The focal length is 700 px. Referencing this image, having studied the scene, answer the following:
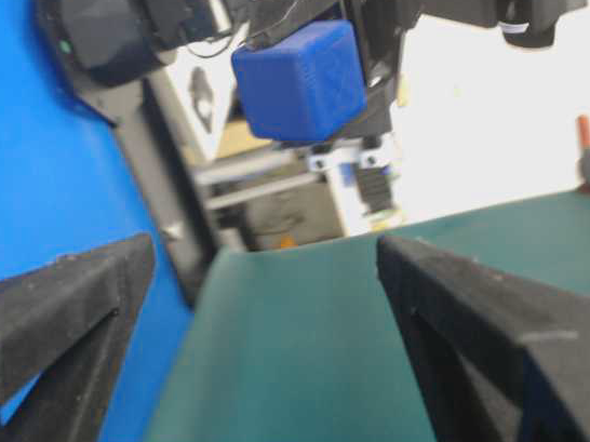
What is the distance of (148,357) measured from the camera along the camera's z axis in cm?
74.8

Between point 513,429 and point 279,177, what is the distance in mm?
2618

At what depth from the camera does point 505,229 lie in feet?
2.87

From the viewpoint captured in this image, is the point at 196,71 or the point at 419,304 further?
the point at 196,71

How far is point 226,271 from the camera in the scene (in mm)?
962

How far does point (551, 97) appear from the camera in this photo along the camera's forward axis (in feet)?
9.73

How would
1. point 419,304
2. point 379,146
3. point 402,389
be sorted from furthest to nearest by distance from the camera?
point 402,389 > point 379,146 > point 419,304

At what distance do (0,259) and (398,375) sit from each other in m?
0.39

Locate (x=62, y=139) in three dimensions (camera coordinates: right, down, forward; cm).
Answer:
(-22.2, -7.7, 66.6)

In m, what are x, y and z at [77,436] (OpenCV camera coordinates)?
(-0.036, 0.036, 0.116)

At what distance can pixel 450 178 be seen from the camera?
310.2 centimetres

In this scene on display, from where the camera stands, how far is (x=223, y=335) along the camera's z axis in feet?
2.73

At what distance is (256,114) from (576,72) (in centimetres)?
294.1

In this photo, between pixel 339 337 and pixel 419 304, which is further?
pixel 339 337

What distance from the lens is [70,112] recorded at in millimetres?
690

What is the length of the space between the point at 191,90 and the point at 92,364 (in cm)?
110.2

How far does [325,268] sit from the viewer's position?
0.92 meters

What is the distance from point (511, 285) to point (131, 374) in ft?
2.12

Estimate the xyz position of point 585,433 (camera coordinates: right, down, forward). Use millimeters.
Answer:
(32, 23, 77)

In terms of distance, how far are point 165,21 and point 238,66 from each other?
0.45 m

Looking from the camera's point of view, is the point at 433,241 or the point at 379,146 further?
the point at 433,241

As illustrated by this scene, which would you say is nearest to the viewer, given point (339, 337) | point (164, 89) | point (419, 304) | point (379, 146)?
point (419, 304)

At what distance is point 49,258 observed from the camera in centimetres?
60.9
